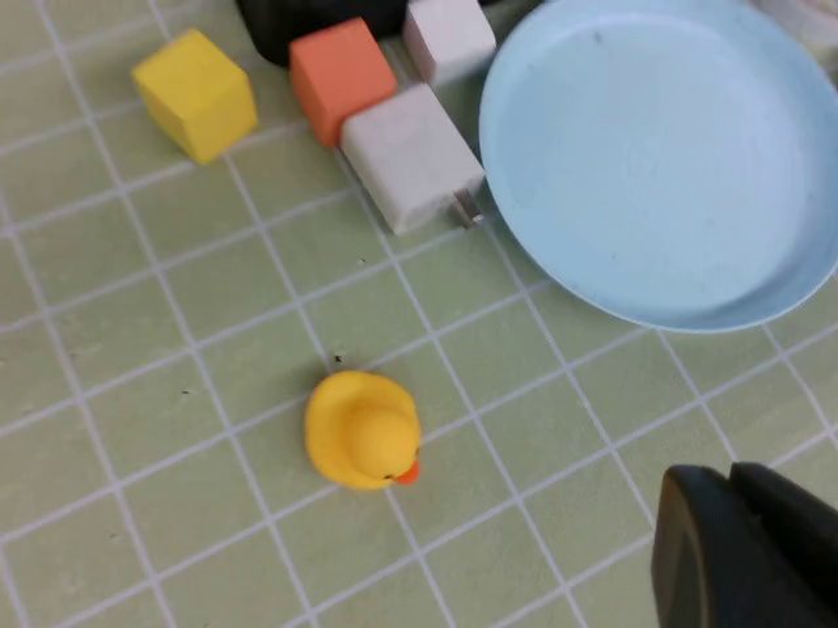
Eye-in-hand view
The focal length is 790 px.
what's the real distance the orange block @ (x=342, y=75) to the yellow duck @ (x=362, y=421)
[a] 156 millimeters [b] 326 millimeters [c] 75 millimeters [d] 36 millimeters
[a]

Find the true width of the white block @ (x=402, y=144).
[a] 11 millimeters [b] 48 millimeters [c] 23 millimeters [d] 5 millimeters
[b]

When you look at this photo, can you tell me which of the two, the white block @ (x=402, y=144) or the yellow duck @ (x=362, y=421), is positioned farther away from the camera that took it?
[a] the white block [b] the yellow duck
[a]

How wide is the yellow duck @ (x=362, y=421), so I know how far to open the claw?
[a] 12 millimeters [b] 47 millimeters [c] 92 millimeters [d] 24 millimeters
[b]

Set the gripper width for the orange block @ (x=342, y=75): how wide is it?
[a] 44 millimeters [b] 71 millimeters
[a]

